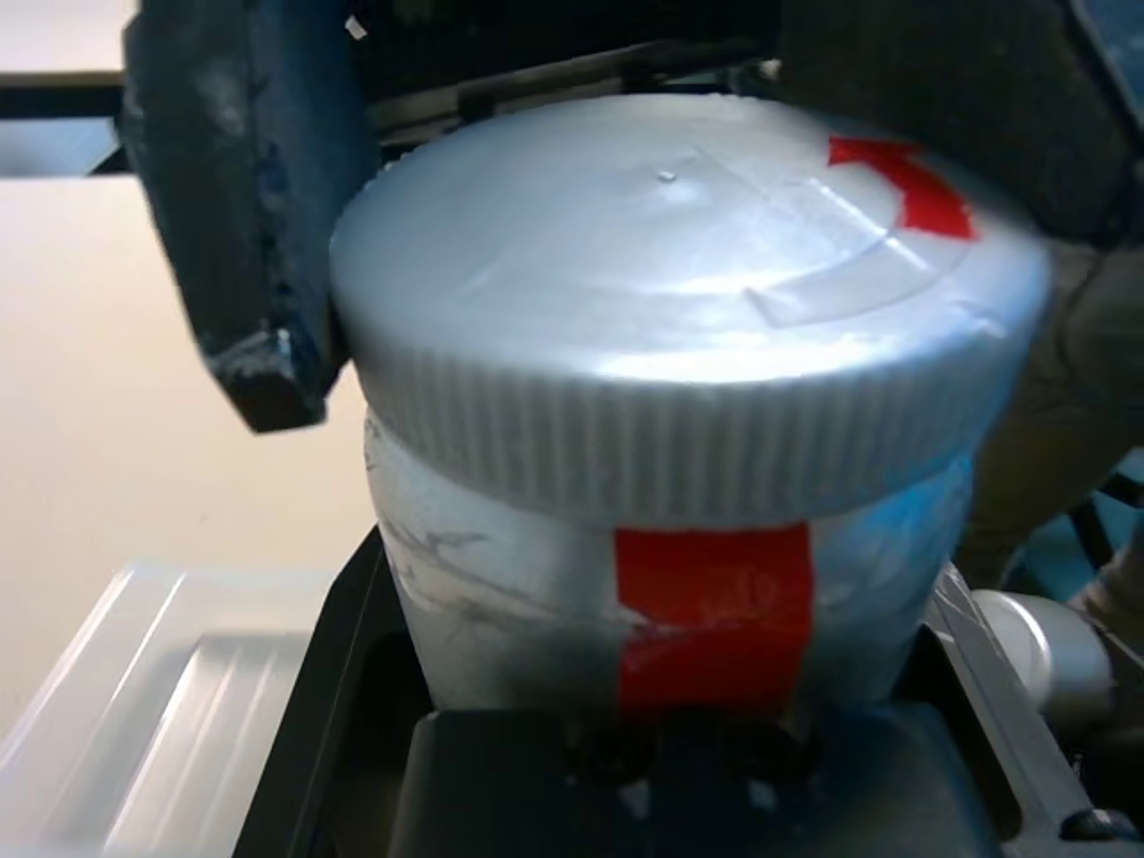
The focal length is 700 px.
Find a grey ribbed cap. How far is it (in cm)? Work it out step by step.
Position in the image: (669, 311)
Edge pixels: (337, 300), (1034, 320)
Size in the image = √((1034 - 337)² + (320 - 300)²) = 697 px
Real size ≈ 5.6 cm
Depth = focal length × real size / size in the image = 700 × 5.6 / 697 = 5.6 cm
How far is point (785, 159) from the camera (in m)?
0.07
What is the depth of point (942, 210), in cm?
6.2
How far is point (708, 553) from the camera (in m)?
0.06
